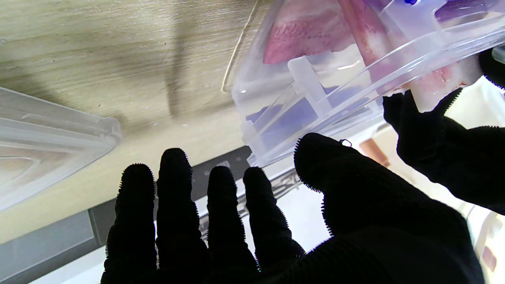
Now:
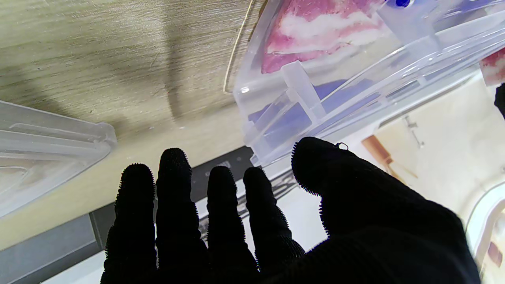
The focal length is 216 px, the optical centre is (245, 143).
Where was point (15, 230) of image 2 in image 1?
[14, 224]
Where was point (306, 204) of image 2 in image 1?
[305, 205]
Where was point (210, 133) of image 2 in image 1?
[212, 132]
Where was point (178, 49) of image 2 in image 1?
[187, 46]
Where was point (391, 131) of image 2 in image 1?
[388, 135]
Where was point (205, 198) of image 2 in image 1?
[205, 197]
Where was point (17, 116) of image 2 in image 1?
[30, 107]
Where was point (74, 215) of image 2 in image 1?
[73, 211]
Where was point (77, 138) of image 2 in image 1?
[85, 131]
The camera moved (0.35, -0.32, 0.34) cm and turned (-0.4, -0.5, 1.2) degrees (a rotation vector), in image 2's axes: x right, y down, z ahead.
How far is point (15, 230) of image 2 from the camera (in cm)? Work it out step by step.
Match in image 1: (14, 224)
Lens distortion: too large to triangulate
Depth ≈ 27.6 cm
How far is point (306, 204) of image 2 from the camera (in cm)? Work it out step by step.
Match in image 1: (305, 205)
Lens distortion: small
Corrected for the turn = (305, 205) rotated by (0.4, 0.5, -1.2) degrees = (308, 202)
Parallax in x = 308 - 306 = 2 px, too small to triangulate
Depth ≈ 48.2 cm
